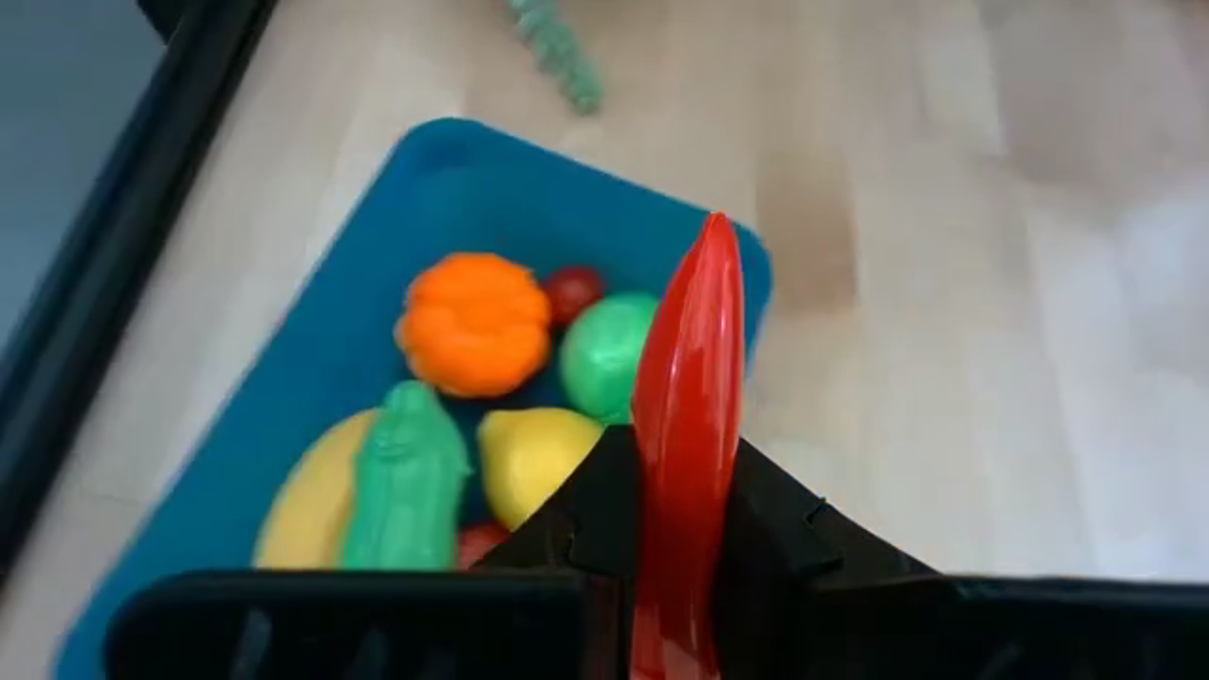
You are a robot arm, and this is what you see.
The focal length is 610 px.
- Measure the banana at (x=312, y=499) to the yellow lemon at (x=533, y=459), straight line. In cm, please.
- 6.2 centimeters
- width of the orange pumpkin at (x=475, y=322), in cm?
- 5.0 centimeters
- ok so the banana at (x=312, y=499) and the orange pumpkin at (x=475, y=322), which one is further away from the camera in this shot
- the orange pumpkin
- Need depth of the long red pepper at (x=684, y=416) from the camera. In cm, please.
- 8.1 centimeters
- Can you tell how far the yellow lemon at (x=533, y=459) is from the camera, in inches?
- 7.1 inches
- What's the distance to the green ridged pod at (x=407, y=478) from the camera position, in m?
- 0.163 meters
